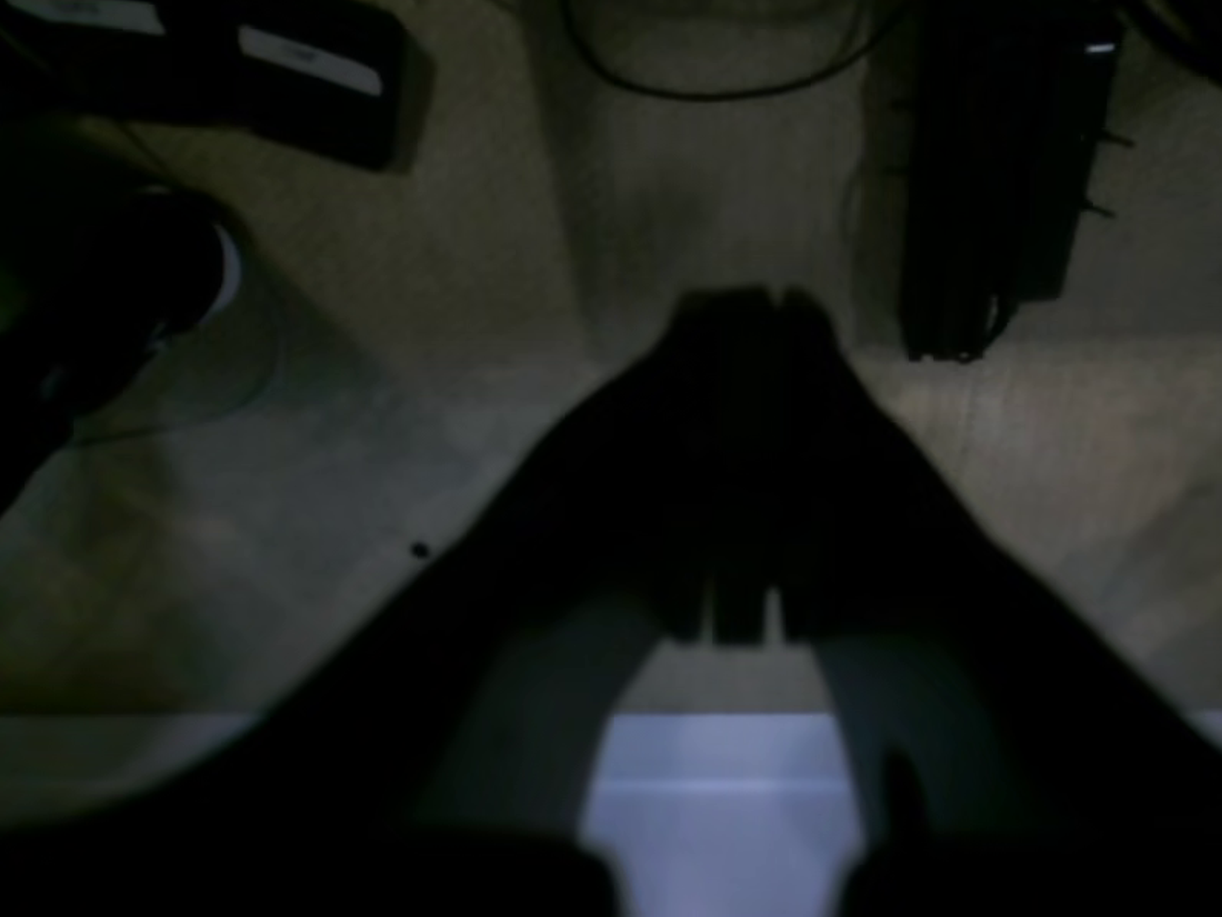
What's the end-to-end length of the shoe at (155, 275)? 19.4 cm.
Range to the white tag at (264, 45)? 56.3 cm.
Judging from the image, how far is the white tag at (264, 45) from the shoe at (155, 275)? 22.3 cm.
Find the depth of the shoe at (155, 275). 66.1 cm.
